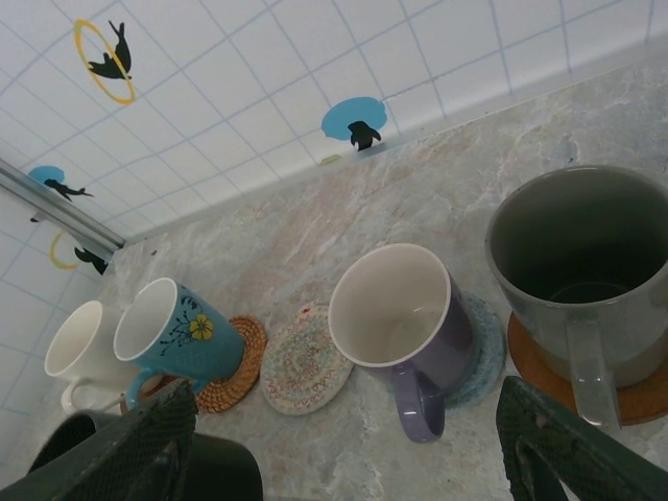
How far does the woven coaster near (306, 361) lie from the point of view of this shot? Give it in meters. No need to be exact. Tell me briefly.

I'd estimate 0.38 m.

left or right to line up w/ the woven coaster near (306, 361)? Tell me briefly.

The woven coaster near (306, 361)? left.

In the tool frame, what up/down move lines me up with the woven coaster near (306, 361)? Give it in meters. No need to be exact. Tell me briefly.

It's 0.19 m down in the gripper's frame.

